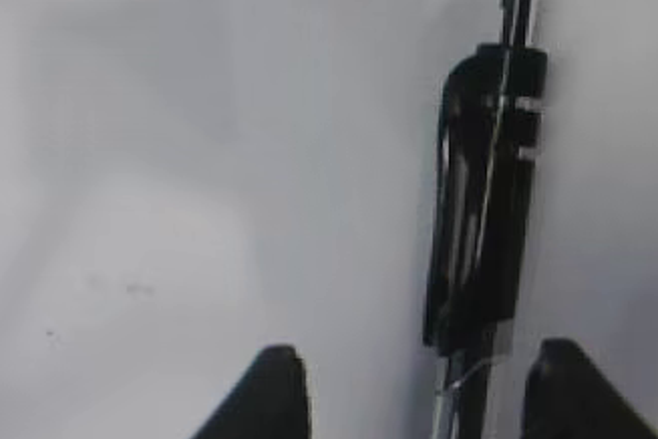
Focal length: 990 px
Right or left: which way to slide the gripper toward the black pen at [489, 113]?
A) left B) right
B
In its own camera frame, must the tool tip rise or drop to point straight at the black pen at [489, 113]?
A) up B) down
A
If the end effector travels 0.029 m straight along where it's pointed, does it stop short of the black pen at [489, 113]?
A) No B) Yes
B
